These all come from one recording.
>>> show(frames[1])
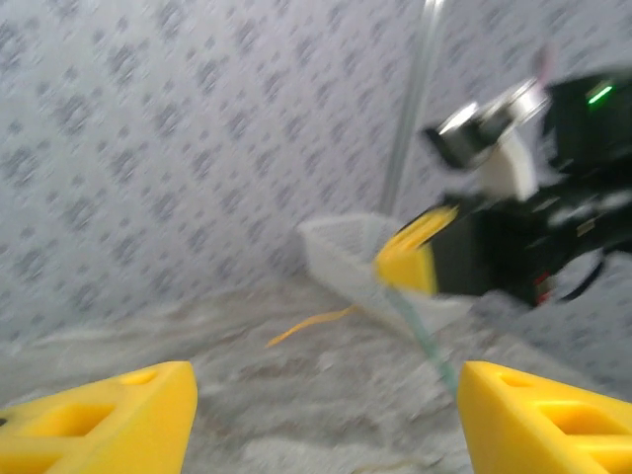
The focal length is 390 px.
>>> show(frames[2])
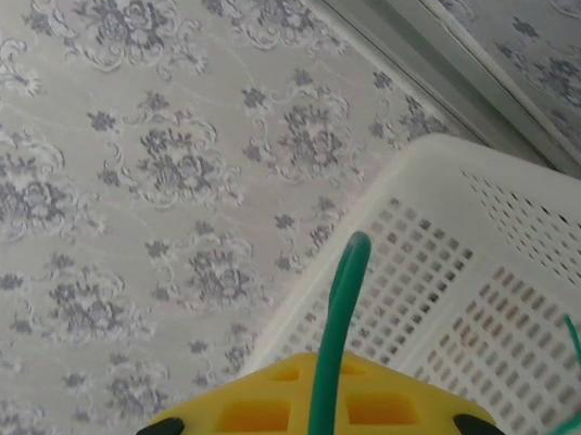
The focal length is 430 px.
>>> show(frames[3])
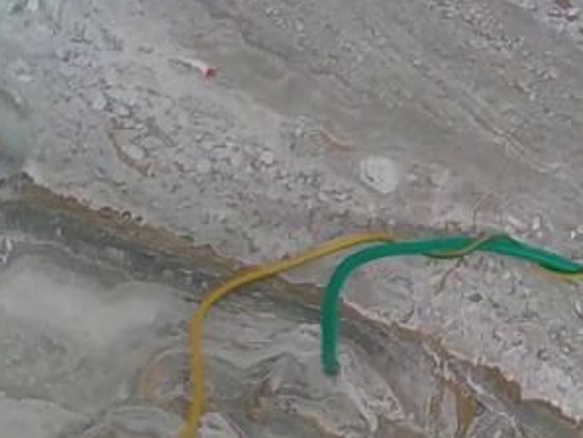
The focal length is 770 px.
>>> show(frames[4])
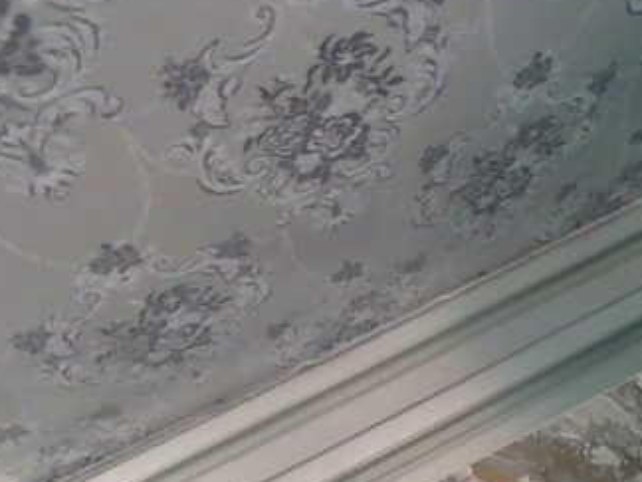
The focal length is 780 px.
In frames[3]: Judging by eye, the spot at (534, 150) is 214 mm from the camera.
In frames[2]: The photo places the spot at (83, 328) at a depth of 291 mm.
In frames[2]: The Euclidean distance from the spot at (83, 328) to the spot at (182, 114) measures 159 mm.
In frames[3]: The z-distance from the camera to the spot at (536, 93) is 221 mm.
